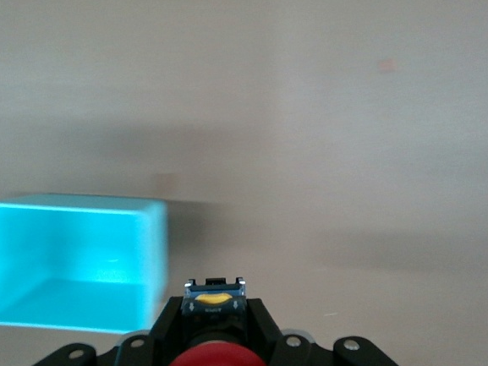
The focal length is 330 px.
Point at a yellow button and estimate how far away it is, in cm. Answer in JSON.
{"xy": [205, 297], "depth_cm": 14.0}
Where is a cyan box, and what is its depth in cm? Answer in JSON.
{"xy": [61, 261], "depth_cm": 35.0}
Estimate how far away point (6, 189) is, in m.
0.34
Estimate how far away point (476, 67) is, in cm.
28.9
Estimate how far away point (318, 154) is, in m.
0.31
